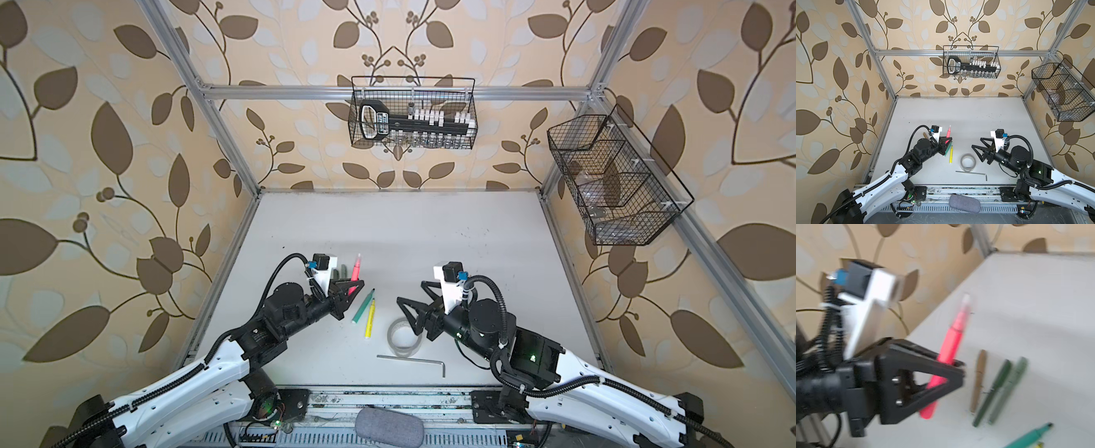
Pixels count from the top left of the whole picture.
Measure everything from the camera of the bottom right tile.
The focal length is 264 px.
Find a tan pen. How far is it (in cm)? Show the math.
Location: (979, 379)
Opposite edges: (973, 413), (983, 349)
Span in pixels = √((983 − 973)² + (413 − 349)²) = 65 px
Physical span ≈ 13.2 cm
Distance from the camera = focal length × physical span / span in pixels = 264 × 13.2 / 65 = 53.6 cm
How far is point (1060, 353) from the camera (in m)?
0.482
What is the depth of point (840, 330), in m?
0.249
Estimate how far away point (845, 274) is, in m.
0.241
